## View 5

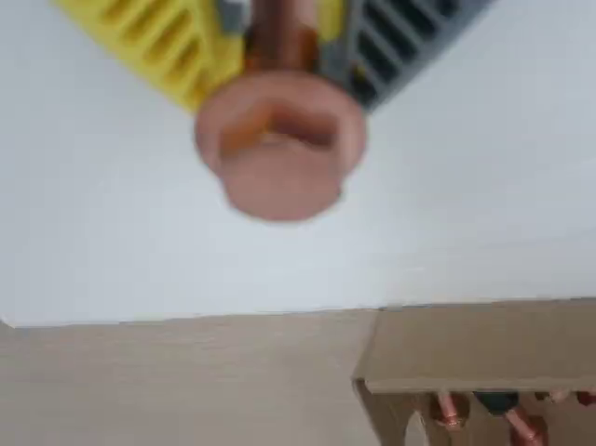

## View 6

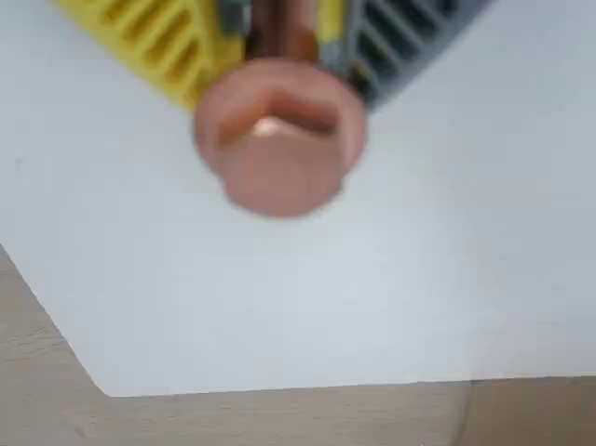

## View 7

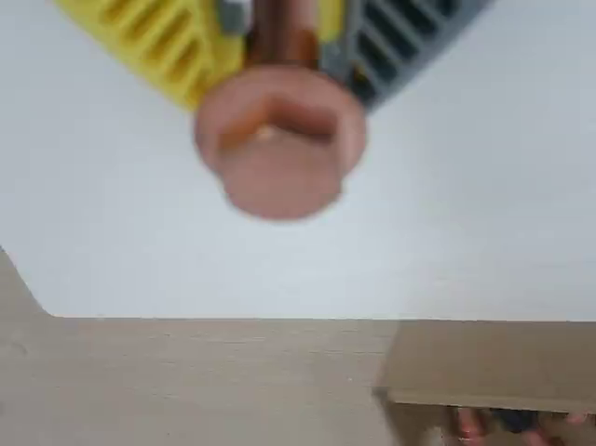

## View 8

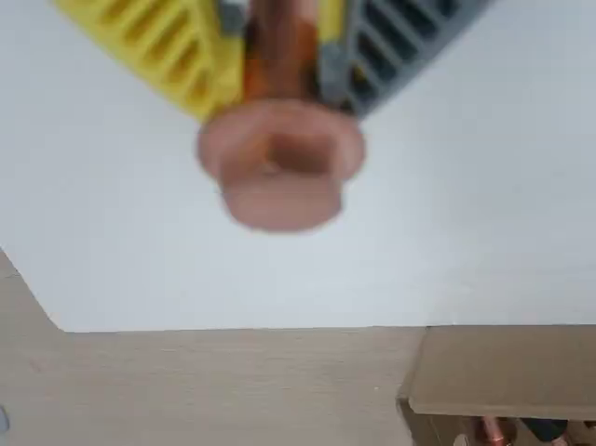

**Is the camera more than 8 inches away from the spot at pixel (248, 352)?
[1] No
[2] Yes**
[2]

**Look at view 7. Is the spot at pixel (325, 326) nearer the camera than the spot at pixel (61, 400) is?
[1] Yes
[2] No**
[2]

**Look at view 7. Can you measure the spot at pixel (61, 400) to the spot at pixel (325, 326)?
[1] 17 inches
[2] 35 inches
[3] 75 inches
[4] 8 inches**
[4]

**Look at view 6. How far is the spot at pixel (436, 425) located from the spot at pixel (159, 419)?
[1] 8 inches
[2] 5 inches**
[1]

